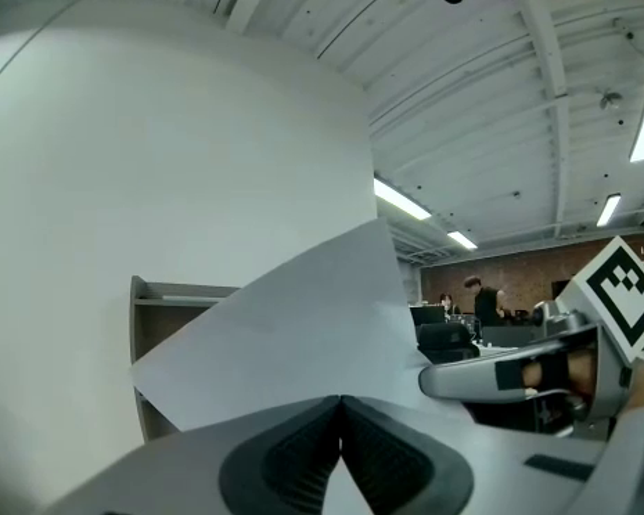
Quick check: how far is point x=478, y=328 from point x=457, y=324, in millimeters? 1749 millimeters
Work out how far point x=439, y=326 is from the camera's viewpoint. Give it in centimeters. 120.4 centimeters
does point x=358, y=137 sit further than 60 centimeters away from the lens Yep
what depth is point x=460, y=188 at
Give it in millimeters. 2522 millimeters
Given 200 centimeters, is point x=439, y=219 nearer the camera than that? Nope
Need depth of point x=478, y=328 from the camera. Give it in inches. 89.6 inches
